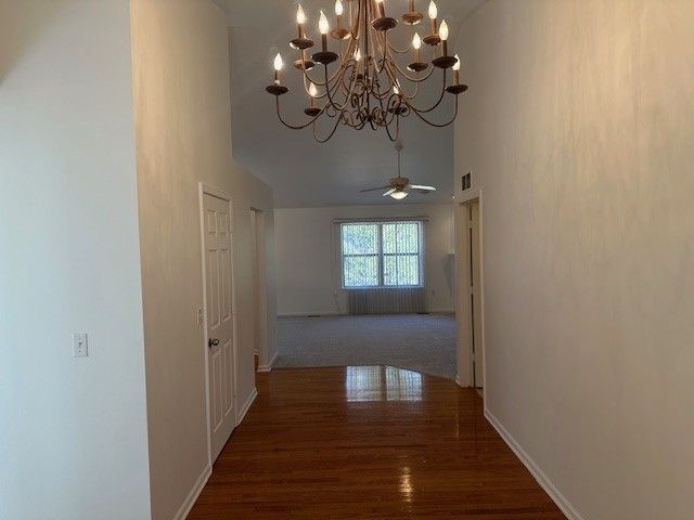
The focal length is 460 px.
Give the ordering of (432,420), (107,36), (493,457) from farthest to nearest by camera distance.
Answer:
(432,420) > (493,457) > (107,36)

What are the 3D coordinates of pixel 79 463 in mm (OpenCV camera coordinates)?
(-1247, 949, 2152)

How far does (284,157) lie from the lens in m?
7.30

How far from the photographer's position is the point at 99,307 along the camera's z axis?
212cm

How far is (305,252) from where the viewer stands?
10.7m

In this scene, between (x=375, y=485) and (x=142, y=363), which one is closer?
(x=142, y=363)

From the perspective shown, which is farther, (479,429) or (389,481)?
(479,429)

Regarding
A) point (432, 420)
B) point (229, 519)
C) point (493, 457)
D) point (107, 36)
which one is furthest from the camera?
point (432, 420)

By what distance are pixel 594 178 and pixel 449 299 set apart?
8.62 m

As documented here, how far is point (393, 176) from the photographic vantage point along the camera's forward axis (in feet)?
27.3

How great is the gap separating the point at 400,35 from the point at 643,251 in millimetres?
3127

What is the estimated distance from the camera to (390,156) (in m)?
7.36

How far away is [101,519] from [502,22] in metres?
3.83

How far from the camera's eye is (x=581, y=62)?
224 centimetres

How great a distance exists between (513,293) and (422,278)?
24.2ft

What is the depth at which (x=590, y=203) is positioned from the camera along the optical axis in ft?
7.21

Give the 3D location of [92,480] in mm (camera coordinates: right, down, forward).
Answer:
(-1187, 1030, 2152)

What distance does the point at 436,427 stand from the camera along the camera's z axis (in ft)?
12.4

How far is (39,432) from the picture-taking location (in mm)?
2150

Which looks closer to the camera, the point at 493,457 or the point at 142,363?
the point at 142,363

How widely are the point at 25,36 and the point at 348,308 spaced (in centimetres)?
884

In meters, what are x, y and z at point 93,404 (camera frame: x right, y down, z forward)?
(-1.18, 0.67, 2.14)

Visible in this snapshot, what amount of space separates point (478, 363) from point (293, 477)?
8.06ft
